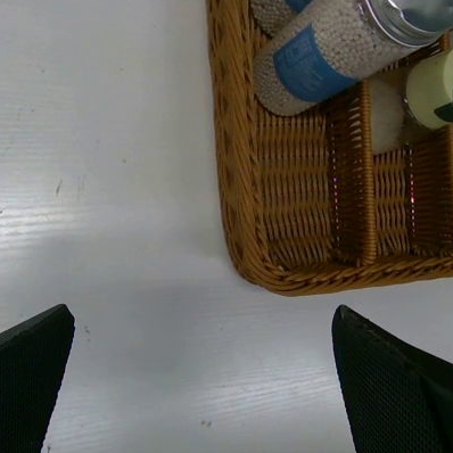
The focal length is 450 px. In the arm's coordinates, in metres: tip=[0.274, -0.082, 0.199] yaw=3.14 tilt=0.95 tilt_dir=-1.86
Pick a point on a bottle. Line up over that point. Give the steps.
Bottle: at (430, 95)
Going straight down, the gripper lands at: (114, 286)
Offset right in the image ≈ 0.189 m
Offset up in the image ≈ 0.129 m
Image right, in the arm's axes = (cos(yaw), sin(yaw)) = (cos(3.14), sin(3.14)) = (-1.000, 0.002)
Image up, in the arm's axes = (-sin(yaw), cos(yaw)) = (-0.002, -1.000)
Move = offset right * image right + offset up * image up = 0.189 * (-1.000, 0.002) + 0.129 * (-0.002, -1.000) = (-0.189, -0.129) m
Goal = tip + move = (0.274, -0.082) + (-0.189, -0.129) = (0.085, -0.211) m
Length of the move = sqrt((-0.189)^2 + (-0.129)^2) = 0.229 m
Lined up before the move (within 0.02 m)? 0.229 >= 0.02, so no
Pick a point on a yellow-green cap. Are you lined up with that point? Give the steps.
Yellow-green cap: at (451, 85)
Going straight down, the gripper lands at: (114, 286)
Offset right in the image ≈ 0.193 m
Offset up in the image ≈ 0.131 m
Image right, in the arm's axes = (cos(yaw), sin(yaw)) = (cos(3.14), sin(3.14)) = (-1.000, 0.002)
Image up, in the arm's axes = (-sin(yaw), cos(yaw)) = (-0.002, -1.000)
Move = offset right * image right + offset up * image up = 0.193 * (-1.000, 0.002) + 0.131 * (-0.002, -1.000) = (-0.193, -0.131) m
Goal = tip + move = (0.274, -0.082) + (-0.193, -0.131) = (0.081, -0.213) m
Length of the move = sqrt((-0.193)^2 + (-0.131)^2) = 0.233 m
Lined up (within 0.02 m)? 0.233 >= 0.02, so no
